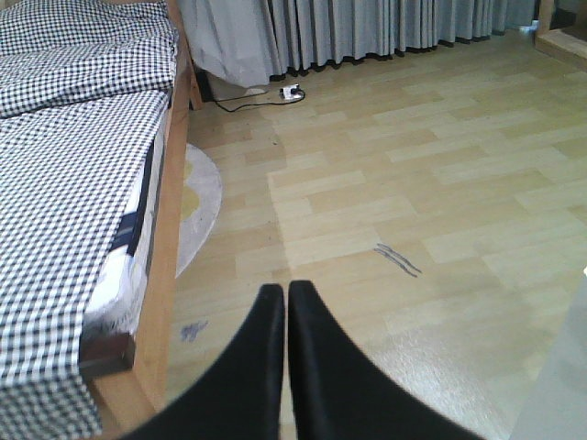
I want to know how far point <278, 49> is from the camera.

2775 millimetres

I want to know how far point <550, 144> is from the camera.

1864 millimetres

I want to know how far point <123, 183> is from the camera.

926 millimetres

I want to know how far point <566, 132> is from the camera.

1922 millimetres

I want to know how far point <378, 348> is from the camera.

1189 millimetres

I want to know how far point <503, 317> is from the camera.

1216 millimetres

